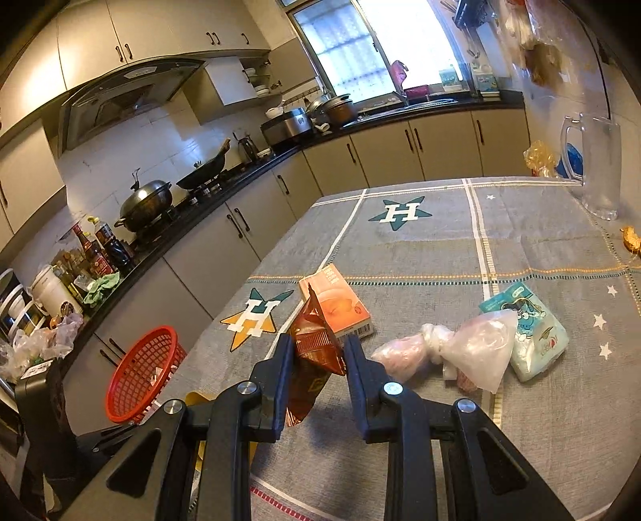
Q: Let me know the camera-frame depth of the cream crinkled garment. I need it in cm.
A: I don't see the cream crinkled garment anywhere in the frame.
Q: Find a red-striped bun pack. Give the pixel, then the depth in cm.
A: I can't answer that: there isn't a red-striped bun pack in the photo.
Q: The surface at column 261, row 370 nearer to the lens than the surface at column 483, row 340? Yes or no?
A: Yes.
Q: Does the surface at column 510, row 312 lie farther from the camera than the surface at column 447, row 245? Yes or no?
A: No.
